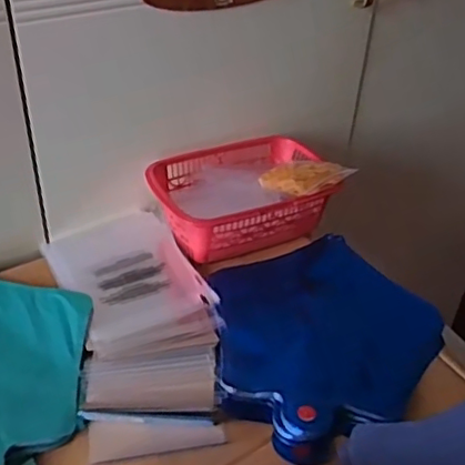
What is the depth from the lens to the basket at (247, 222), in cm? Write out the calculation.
Edge pixels: (158, 204), (321, 159)
Physical span across the view ≈ 20.6 cm
Apparent span = sqrt((321 - 158)^2 + (204 - 159)^2) = 169 px
Focal length ≈ 630 px
Depth = focal length * physical span / apparent span = 630 * 20.6 / 169 = 76.8 cm
